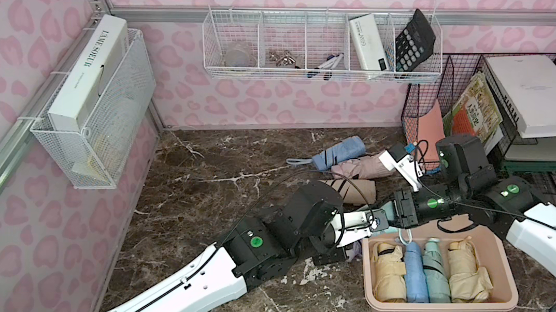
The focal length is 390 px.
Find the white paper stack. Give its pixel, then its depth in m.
(542, 102), 0.943 m
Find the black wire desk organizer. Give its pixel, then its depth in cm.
(550, 164), 99.2 cm
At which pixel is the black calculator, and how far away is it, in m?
(413, 44), 0.936 m
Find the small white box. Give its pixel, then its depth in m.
(367, 35), 0.929 m
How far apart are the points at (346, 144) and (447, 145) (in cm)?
55.4
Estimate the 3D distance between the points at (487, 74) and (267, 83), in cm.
61.6
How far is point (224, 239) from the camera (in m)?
0.494
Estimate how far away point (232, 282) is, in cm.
46.0
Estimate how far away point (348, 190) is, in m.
0.985
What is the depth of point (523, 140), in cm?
91.4
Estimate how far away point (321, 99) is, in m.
1.190
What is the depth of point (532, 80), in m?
0.997
